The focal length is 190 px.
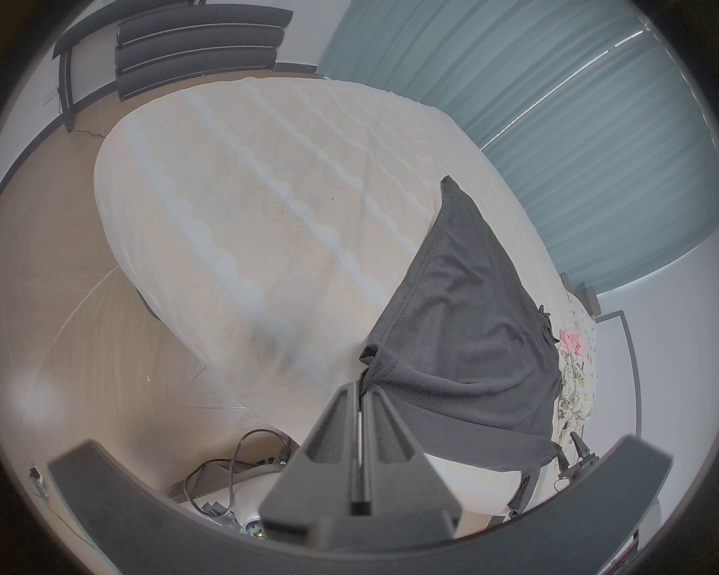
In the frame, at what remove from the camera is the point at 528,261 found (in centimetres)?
51.2

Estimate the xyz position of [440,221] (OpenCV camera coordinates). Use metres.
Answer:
(0.106, -0.087, 0.234)

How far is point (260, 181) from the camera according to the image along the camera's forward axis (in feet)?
0.468

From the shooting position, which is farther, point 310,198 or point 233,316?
point 310,198

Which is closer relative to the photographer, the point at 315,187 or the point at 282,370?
the point at 282,370

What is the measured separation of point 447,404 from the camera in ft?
0.506

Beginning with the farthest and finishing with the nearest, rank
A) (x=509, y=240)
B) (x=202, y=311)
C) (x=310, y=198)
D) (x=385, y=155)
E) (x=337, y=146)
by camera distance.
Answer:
(x=509, y=240) → (x=385, y=155) → (x=337, y=146) → (x=310, y=198) → (x=202, y=311)

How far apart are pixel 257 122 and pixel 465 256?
11.90 inches

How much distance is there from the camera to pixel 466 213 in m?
0.278

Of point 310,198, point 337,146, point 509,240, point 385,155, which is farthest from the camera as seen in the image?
point 509,240

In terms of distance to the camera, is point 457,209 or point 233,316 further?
point 457,209

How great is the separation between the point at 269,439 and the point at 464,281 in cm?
57.1

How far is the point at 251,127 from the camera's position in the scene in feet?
0.509

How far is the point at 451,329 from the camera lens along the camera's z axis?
0.184m

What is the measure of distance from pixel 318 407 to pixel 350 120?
38.3 centimetres

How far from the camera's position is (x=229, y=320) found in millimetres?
108

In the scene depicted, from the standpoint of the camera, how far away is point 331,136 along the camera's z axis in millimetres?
215

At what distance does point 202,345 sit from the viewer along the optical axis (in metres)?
0.105

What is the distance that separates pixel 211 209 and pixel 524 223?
43.83 inches

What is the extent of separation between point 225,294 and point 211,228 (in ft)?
0.160

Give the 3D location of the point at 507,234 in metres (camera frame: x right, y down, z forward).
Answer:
(0.411, -0.146, 0.446)

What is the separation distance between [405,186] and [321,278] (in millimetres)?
199

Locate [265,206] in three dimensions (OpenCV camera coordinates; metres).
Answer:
(-0.073, -0.065, 0.138)
